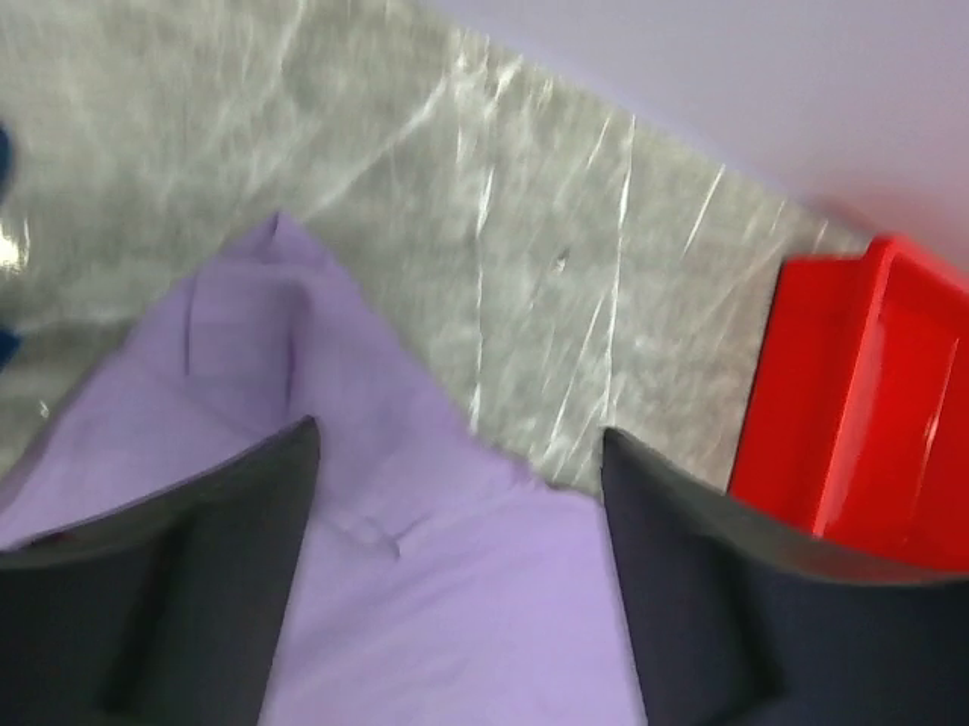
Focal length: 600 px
What's the along-axis gap between the gripper tips and the cloth at [456, 601]?
Around 28 mm forward.

